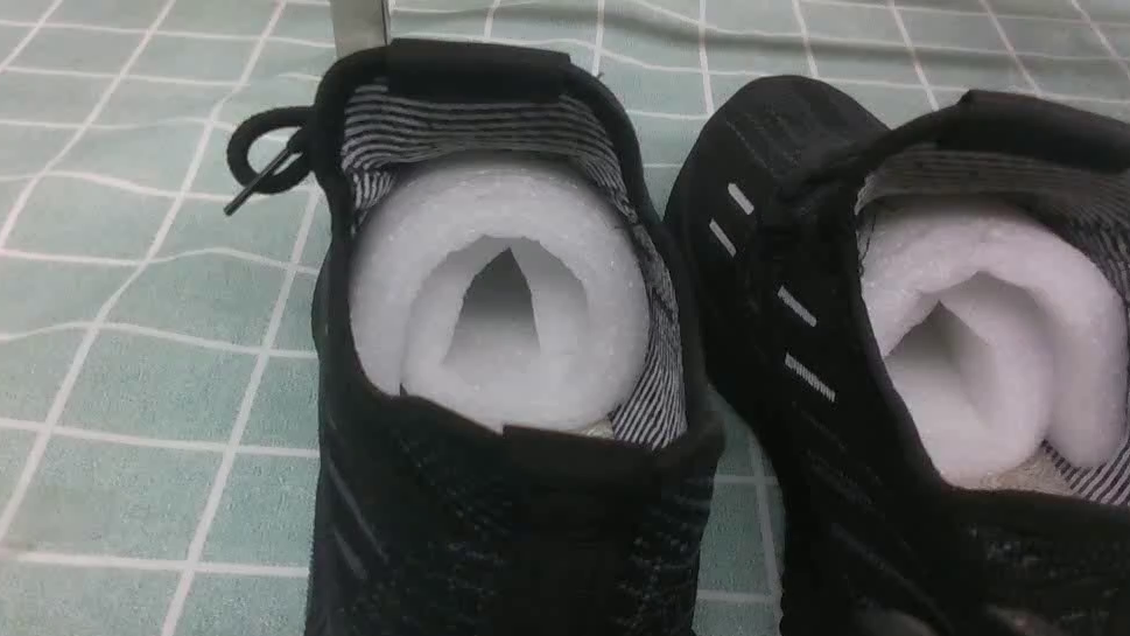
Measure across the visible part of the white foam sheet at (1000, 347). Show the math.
Actual size ≈ 6.7 cm
Edges: (974, 199), (1022, 464)
Size in pixels = √((1022 − 974)² + (464 − 199)²) = 269 px
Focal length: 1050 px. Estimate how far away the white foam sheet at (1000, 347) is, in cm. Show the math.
Distance from the camera = focal length × actual size / size in pixels = 1050 × 6.7 / 269 = 26.2 cm
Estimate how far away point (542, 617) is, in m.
0.181
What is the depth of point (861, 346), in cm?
20.6
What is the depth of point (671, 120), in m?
0.434
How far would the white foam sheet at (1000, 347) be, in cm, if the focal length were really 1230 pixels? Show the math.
Distance from the camera = focal length × actual size / size in pixels = 1230 × 6.7 / 269 = 30.6 cm
